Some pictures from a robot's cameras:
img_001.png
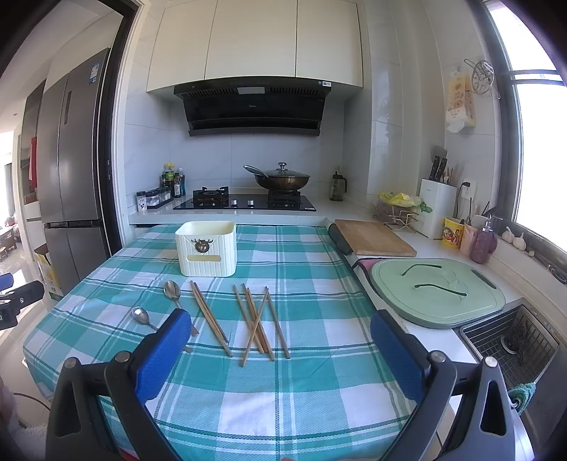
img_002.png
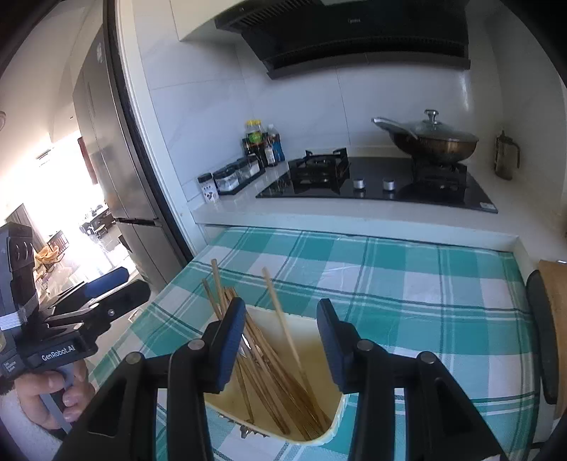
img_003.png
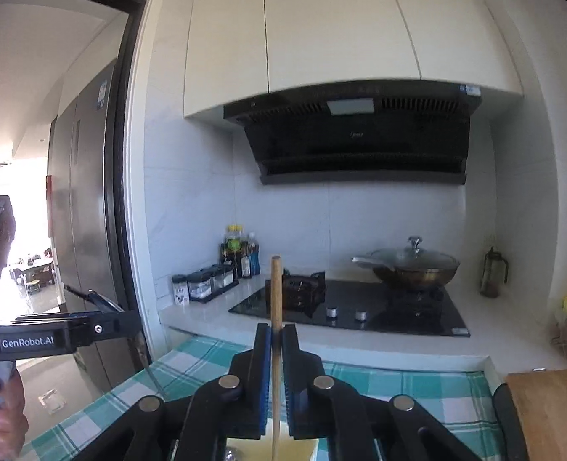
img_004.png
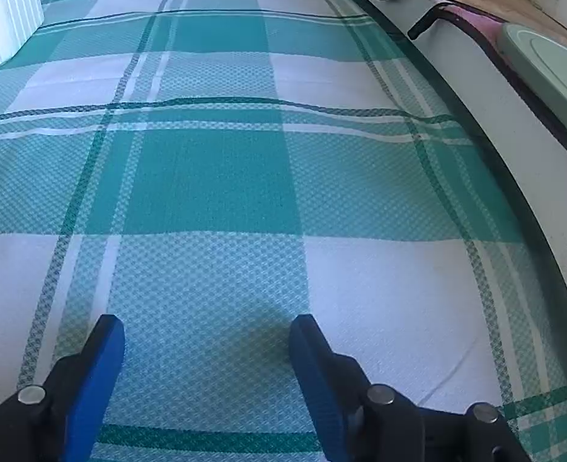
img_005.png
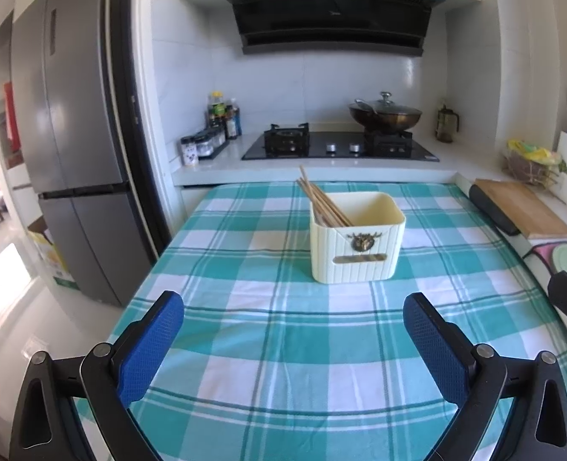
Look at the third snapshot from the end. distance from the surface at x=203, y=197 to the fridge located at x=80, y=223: 59.8 cm
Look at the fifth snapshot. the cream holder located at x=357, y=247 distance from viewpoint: 42.5 cm
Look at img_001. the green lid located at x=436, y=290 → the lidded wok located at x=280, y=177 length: 90.4 cm
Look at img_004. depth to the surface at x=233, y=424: 10.4 cm
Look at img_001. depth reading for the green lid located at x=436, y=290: 39.2 cm
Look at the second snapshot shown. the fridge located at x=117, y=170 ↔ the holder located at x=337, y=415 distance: 119.6 cm
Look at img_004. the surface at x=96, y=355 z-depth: 8.4 cm
